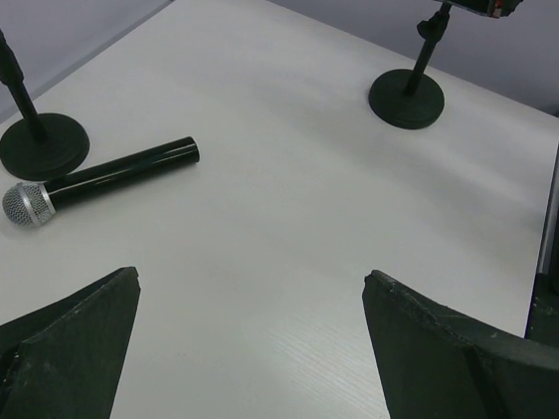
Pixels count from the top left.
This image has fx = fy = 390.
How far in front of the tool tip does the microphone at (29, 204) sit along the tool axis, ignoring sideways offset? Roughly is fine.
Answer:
The microphone at (29, 204) is 20 cm ahead.
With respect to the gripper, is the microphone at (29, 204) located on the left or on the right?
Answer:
Left, judging by the image.
